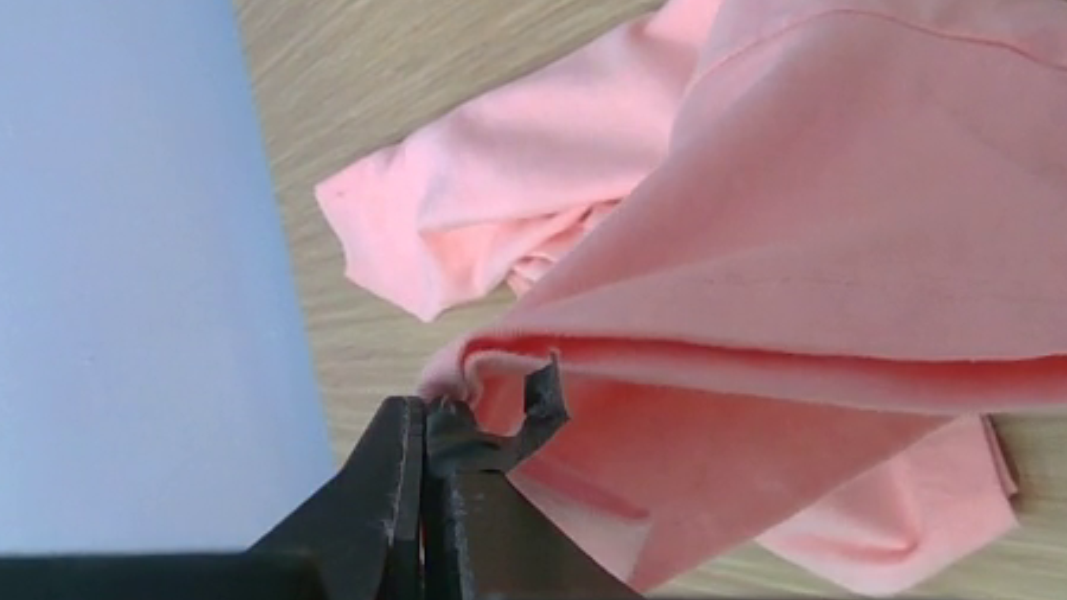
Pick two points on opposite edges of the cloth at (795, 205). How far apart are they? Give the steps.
True span ≈ 22.3 cm
Edges: (667, 3), (1002, 532)
Span in pixels = √((1002 − 667)² + (532 − 3)²) = 626 px
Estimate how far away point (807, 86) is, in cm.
21.1
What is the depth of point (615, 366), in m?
0.154
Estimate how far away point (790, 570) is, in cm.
39.6
